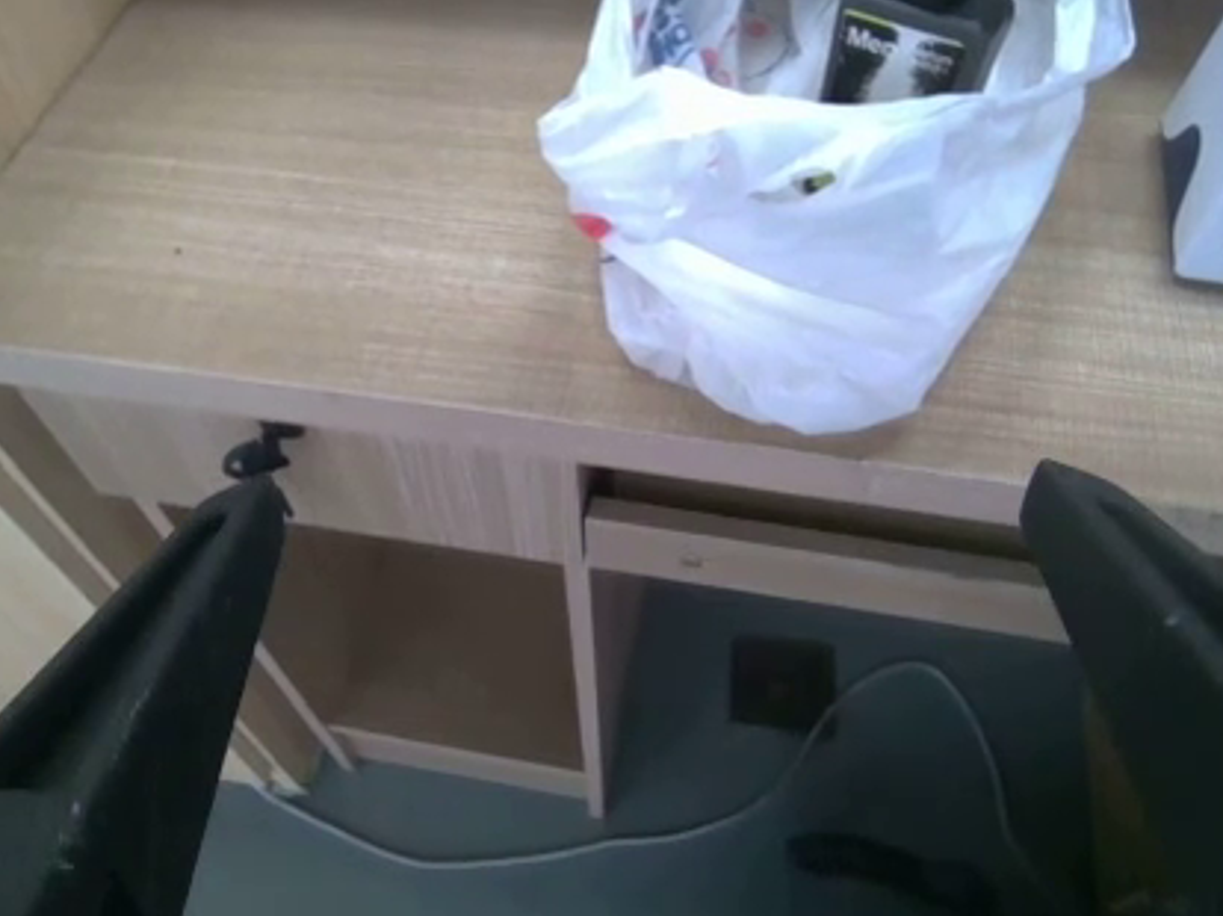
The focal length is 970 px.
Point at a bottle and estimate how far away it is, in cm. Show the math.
Position in the image: (917, 39)
Edges: (834, 48), (997, 48)
Size in pixels = 997 - 834 = 163 px
Physical size ≈ 5.9 cm
Depth = focal length × physical size / size in pixels = 970 × 5.9 / 163 = 35.1 cm
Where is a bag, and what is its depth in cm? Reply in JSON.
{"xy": [810, 229], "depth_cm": 28.3}
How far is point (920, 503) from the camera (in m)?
0.366
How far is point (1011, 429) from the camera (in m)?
0.362
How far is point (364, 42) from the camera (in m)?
0.513
